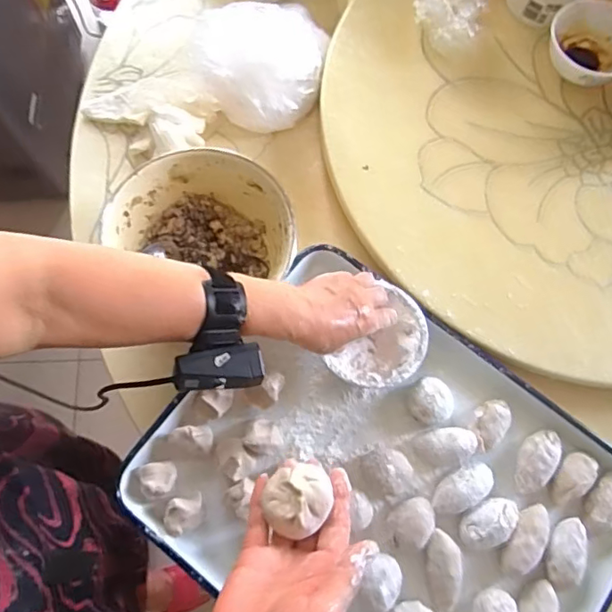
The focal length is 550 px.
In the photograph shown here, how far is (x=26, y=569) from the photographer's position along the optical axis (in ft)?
1.138

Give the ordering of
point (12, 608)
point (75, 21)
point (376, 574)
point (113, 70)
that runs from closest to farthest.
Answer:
point (12, 608) < point (376, 574) < point (113, 70) < point (75, 21)

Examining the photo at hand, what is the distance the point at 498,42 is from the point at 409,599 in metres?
0.670

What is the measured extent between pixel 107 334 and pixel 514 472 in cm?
43.9

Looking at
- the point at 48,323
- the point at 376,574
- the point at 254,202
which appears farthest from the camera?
the point at 254,202

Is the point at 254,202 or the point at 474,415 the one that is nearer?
the point at 474,415

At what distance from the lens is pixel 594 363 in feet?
1.938

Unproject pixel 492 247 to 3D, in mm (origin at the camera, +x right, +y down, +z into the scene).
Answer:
(217, -68, 630)

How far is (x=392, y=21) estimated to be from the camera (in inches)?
28.29

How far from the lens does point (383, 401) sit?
0.605 meters

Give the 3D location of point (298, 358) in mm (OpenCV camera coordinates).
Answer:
(-8, 58, 612)

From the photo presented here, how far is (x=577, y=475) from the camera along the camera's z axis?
0.566 meters

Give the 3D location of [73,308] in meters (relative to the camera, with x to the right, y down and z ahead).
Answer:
(-0.158, 0.001, 0.372)

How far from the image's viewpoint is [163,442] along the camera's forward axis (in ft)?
1.932

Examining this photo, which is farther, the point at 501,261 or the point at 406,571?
the point at 501,261

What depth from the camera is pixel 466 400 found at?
0.606m

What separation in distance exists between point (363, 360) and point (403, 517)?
0.168 metres

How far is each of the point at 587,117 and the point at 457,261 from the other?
0.889ft

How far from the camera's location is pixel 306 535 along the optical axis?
1.280 feet

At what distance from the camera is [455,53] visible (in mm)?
686

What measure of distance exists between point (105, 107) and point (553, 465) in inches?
26.79

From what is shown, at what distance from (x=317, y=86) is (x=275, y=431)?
1.428ft

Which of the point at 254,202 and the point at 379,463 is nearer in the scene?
the point at 379,463
